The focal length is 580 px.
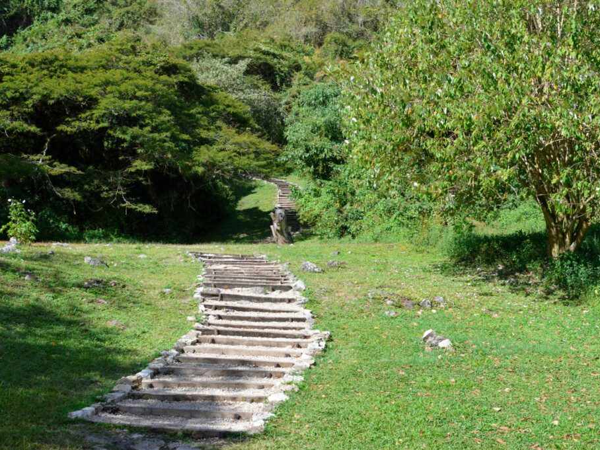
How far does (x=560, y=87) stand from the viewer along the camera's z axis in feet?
36.0

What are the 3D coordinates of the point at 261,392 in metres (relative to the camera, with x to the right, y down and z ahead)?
(-0.53, 2.29, 7.85)

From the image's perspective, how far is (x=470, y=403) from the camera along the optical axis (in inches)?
294

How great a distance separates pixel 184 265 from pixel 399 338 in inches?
305

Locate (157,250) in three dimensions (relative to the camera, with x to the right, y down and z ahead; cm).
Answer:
(-459, 83, 1858)

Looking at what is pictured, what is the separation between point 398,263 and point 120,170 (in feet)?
46.4

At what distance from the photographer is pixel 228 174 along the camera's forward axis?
27.4 m

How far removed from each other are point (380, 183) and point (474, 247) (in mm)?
4574

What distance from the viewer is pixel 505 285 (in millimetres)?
14104

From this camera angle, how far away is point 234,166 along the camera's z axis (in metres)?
26.9

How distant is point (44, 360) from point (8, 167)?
53.8 ft

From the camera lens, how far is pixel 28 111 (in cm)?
2426

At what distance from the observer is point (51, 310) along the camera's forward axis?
34.1ft

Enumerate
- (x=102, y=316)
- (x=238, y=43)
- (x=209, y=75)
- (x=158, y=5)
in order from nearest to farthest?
(x=102, y=316)
(x=209, y=75)
(x=238, y=43)
(x=158, y=5)

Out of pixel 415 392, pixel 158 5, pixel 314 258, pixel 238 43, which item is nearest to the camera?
pixel 415 392

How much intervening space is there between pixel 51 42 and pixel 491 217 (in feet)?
120

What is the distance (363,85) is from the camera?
13.5 metres

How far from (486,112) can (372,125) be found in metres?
3.01

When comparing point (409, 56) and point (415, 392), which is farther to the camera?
point (409, 56)

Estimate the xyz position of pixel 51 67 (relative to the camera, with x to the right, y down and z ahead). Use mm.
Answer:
(-11267, -7154, 26165)

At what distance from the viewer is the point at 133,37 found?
31251mm

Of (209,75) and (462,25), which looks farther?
(209,75)

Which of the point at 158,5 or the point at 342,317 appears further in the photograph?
the point at 158,5
